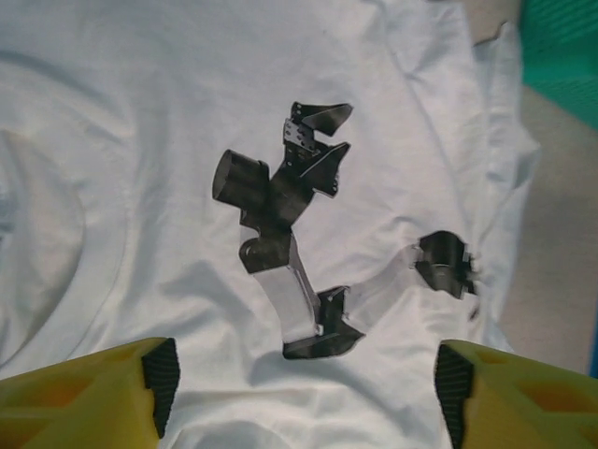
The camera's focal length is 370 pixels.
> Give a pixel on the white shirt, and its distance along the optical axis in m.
x=140, y=140, 0.222 metres
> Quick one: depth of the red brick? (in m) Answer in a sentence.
I don't see any red brick in this image.
